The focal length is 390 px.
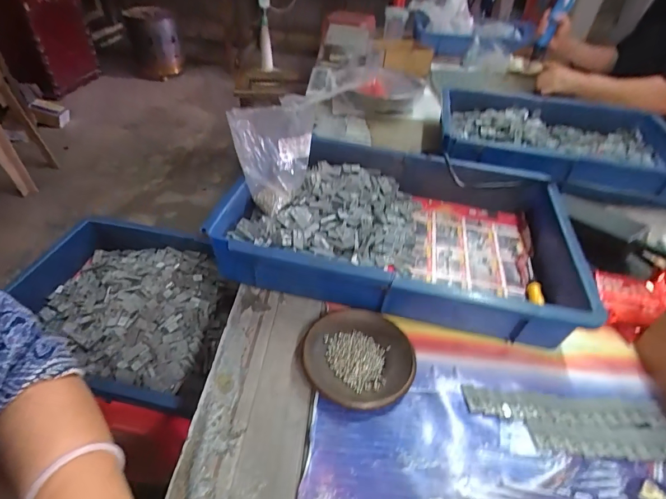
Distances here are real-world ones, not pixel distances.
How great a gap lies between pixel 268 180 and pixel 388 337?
0.868 ft

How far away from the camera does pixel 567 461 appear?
1.149 ft

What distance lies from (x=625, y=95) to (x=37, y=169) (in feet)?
7.663

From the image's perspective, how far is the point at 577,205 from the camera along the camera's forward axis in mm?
666

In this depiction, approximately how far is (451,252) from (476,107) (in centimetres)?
45.3

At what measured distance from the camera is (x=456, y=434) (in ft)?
1.181

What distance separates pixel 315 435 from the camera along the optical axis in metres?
0.347

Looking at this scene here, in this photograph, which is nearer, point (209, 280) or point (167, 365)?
point (167, 365)

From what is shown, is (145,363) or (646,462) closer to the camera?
(646,462)

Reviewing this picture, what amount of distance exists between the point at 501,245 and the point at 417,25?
994mm

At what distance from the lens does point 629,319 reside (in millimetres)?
461

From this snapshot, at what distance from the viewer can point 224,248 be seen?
42.6 centimetres

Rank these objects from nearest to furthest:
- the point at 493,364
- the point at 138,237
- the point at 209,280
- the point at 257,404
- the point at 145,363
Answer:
the point at 257,404 < the point at 493,364 < the point at 145,363 < the point at 209,280 < the point at 138,237

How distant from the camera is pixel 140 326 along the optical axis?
55.8 cm

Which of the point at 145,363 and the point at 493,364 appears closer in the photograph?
the point at 493,364

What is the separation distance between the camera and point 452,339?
44.0 cm

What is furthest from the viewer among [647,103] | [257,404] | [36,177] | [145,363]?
[36,177]

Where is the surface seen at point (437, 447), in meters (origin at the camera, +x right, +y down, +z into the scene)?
(0.094, 0.178, 0.350)

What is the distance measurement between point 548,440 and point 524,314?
11.6cm

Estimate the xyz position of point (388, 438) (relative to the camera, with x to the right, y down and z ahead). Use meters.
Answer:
(0.050, 0.172, 0.352)

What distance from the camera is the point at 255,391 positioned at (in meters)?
0.379

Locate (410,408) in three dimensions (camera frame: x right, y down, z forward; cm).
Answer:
(7.5, 15.4, 37.8)

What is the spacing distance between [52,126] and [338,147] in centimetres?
250.5
